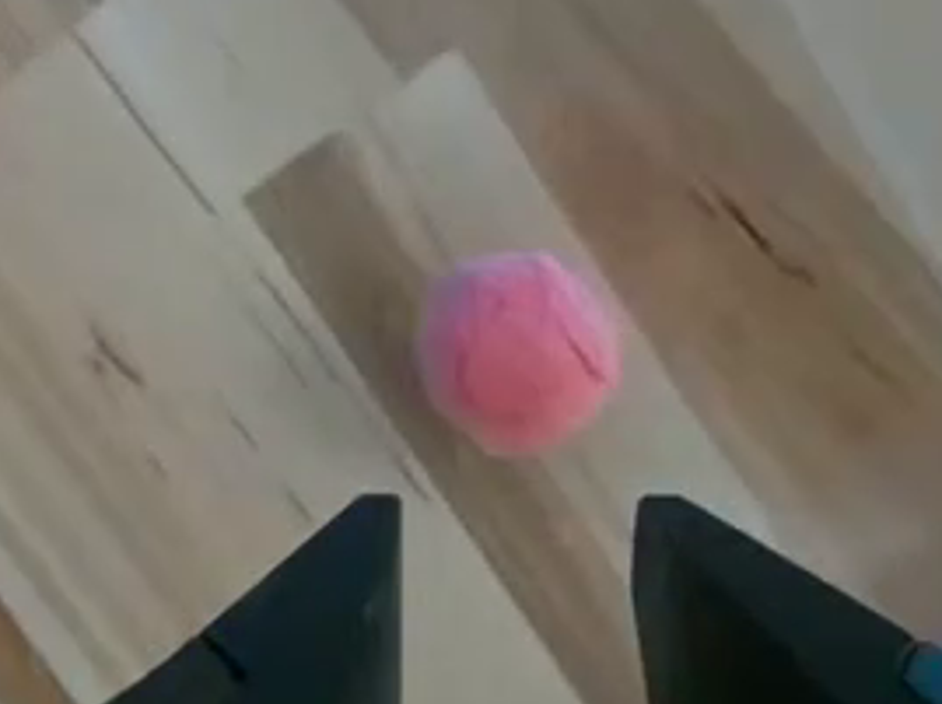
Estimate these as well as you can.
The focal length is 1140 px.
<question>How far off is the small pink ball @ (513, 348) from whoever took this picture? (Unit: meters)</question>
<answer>I'd estimate 0.173 meters.</answer>
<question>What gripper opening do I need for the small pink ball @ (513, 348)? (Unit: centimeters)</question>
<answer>Around 3.2 centimeters across.</answer>
